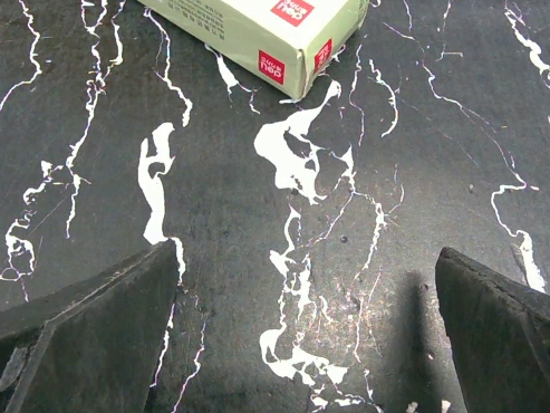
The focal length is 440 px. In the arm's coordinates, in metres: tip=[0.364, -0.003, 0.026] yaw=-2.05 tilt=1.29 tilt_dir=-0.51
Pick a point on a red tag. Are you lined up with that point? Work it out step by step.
Red tag: at (290, 9)
Where the gripper would land if lowered straight down: (298, 265)
Error right in the picture ≈ -0.007 m
Error up in the picture ≈ 0.087 m
Picture right, in the arm's axes = (cos(yaw), sin(yaw)) = (cos(-2.05), sin(-2.05)) = (-0.461, -0.887)
Picture up, in the arm's axes = (-sin(yaw), cos(yaw)) = (0.887, -0.461)
Move = error right × picture right + error up × picture up = -0.007 × (-0.461, -0.887) + 0.087 × (0.887, -0.461) = (0.080, -0.034) m
Goal = tip + move = (0.364, -0.003) + (0.080, -0.034) = (0.444, -0.037) m
Distance to move = √(0.080² + (-0.034)²) = 0.087 m
Lined up (within 0.02 m)? 0.087 ≥ 0.02, so no
